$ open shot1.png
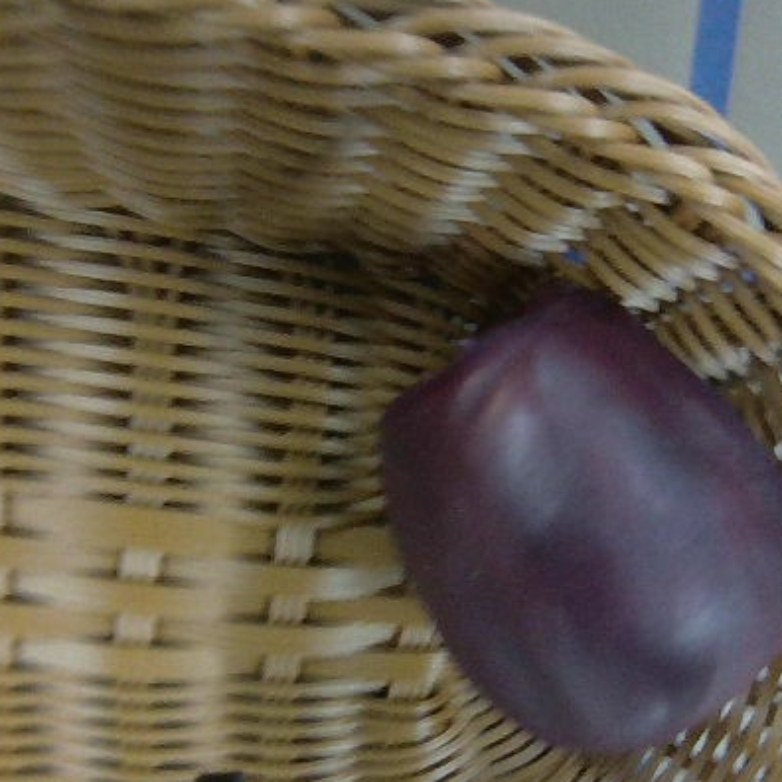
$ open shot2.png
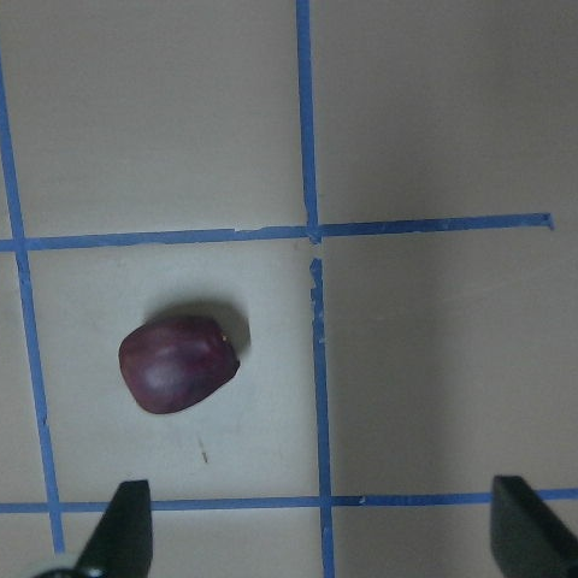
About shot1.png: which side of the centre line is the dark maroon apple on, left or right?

Right

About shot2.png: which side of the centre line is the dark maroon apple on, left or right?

Left

